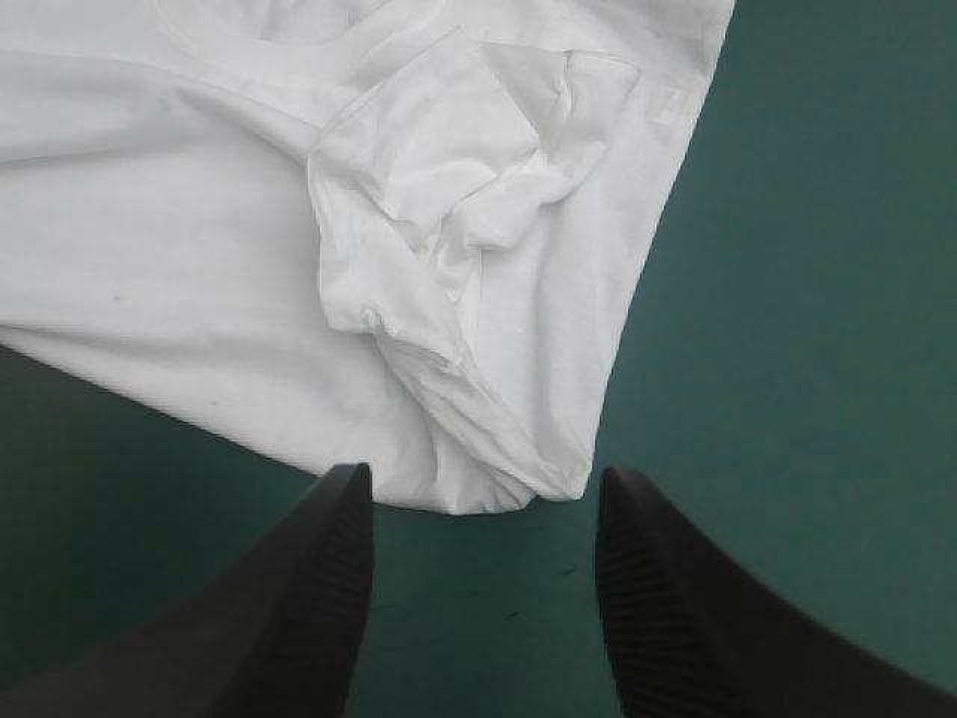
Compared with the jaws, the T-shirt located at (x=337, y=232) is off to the left.
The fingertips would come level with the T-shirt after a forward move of 0.238 meters.
